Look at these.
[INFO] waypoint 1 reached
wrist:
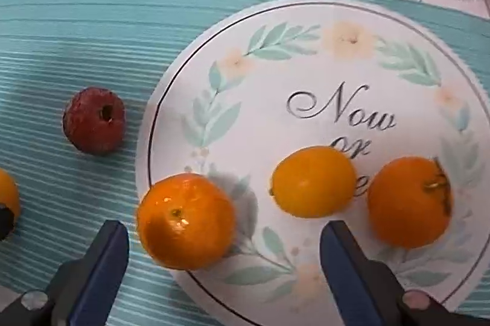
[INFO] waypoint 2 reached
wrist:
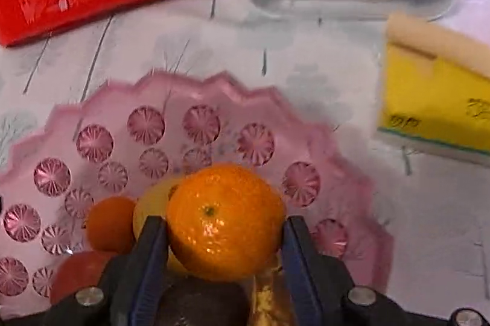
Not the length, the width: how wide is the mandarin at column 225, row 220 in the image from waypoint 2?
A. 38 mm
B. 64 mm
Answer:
A. 38 mm
